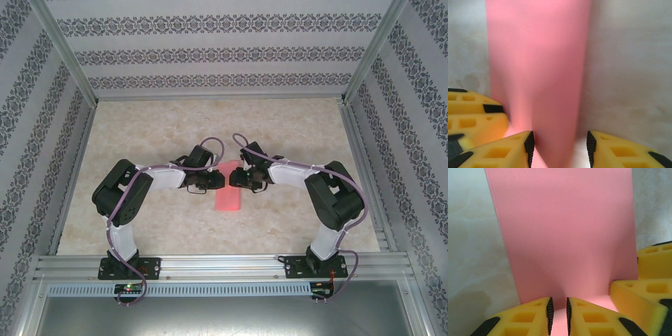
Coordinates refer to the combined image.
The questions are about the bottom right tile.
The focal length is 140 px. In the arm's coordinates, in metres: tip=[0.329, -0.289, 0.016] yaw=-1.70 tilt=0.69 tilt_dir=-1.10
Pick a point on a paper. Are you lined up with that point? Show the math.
Paper: at (563, 231)
Spot straight below the gripper: (556, 302)
Error right in the picture ≈ 0.004 m
Error up in the picture ≈ 0.049 m
Picture right, in the arm's axes = (cos(yaw), sin(yaw)) = (cos(-1.70), sin(-1.70)) = (-0.129, -0.992)
Picture up, in the arm's axes = (-sin(yaw), cos(yaw)) = (0.992, -0.129)
Move = error right × picture right + error up × picture up = 0.004 × (-0.129, -0.992) + 0.049 × (0.992, -0.129) = (0.048, -0.010) m
Goal = tip + move = (0.329, -0.289) + (0.048, -0.010) = (0.377, -0.299) m
Distance to move = √(0.048² + (-0.010)²) = 0.049 m
Lined up (within 0.02 m)? 0.049 ≥ 0.02, so no
